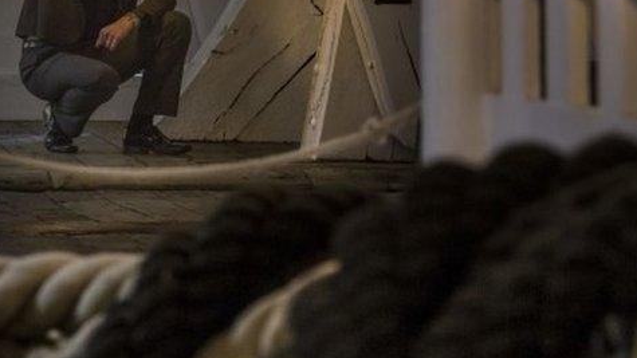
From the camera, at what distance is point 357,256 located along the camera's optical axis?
233 cm

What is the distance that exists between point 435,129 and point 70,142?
37.9 feet

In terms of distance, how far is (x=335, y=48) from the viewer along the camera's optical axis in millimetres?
14574

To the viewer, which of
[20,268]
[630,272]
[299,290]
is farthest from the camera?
[20,268]

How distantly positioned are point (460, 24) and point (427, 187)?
1169 mm

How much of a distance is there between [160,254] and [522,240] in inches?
23.8

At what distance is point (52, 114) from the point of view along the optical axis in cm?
1501

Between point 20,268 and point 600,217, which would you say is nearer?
point 600,217

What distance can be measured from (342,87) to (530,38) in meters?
11.1

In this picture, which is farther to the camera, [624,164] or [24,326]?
[24,326]

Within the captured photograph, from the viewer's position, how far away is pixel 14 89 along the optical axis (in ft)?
57.3

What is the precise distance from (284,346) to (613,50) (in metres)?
1.03

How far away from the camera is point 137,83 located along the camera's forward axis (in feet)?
58.1

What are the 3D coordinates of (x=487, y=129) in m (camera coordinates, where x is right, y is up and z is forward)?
(0.25, 0.07, 3.56)

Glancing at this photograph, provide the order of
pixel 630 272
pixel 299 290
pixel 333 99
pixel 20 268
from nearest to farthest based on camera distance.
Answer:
1. pixel 630 272
2. pixel 299 290
3. pixel 20 268
4. pixel 333 99

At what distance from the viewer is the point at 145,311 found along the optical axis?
2.63m

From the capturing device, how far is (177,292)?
264 centimetres

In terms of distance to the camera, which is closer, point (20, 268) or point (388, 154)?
point (20, 268)

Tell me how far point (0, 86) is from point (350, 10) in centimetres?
393

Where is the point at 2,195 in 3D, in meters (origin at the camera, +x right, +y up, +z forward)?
(-1.69, -0.09, 12.80)

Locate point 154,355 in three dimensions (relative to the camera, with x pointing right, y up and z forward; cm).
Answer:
(-18, -19, 260)

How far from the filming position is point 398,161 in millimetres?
14518

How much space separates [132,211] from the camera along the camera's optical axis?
12039mm
